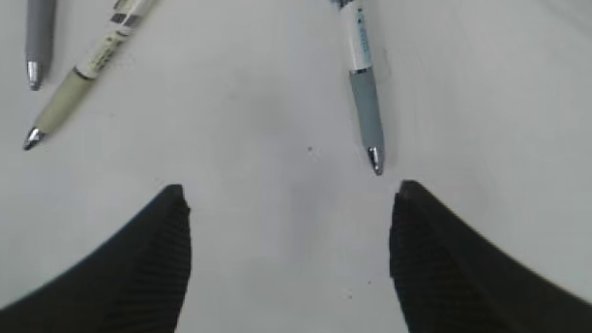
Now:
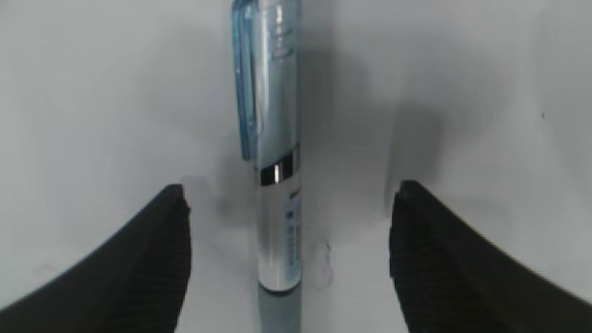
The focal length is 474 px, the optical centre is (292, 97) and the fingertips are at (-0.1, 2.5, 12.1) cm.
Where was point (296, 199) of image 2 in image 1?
[362, 12]
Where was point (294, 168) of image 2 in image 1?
out of view
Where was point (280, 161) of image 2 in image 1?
out of view
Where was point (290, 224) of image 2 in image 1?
[360, 26]
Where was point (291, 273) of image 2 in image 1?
[365, 58]
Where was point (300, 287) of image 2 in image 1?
[372, 69]
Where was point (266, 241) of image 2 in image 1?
[348, 42]
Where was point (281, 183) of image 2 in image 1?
[351, 3]
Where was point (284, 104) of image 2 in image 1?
out of view
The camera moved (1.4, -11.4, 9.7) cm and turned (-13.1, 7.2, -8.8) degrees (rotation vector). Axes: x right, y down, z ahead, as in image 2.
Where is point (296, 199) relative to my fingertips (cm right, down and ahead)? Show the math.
Same point in image 1: (362, 12)
Lens distortion: small
Without the rotation = (362, 12) rotated by (13.1, -7.2, 8.8) degrees = (326, -96)
Disparity in y = -96 - 199 = -295 px
Pixels from centre = -96 - 97 = -193 px
Depth = (focal length * move down - pixels from centre * move ahead) / disparity = (474 * (-11.4) - (-193) * 9.7) / (-295) = (-5403.6 - (-1872.1)) / (-295) = -3531.5 / (-295) = 12.0 cm
Right of the camera = (x - centre x) * depth / focal length = (296 - 292) * 12.0 / 474 = 0.1 cm
Down from the camera = (y - centre y) * depth / focal length = (199 - 97) * 12.0 / 474 = 2.6 cm
From the fingertips = (right, down, depth) - fingertips = (0.1, 2.6, 12.0) - (-0.1, 2.5, 12.1) = (0.2, 0.1, -0.1) cm
Between the fingers? yes
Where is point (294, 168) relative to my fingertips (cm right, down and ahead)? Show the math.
Same point in image 1: out of view, so can't triangulate
Estimated depth ≈ 11.8 cm
Right of the camera = (x - centre x) * depth / focal length = (294 - 292) * 11.8 / 474 = 0.0 cm
Down from the camera = (y - centre y) * depth / focal length = (168 - 97) * 11.8 / 474 = 1.8 cm
From the fingertips = (right, down, depth) - fingertips = (0.0, 1.8, 11.8) - (-0.1, 2.5, 12.1) = (0.1, -0.7, -0.3) cm
Between the fingers? yes
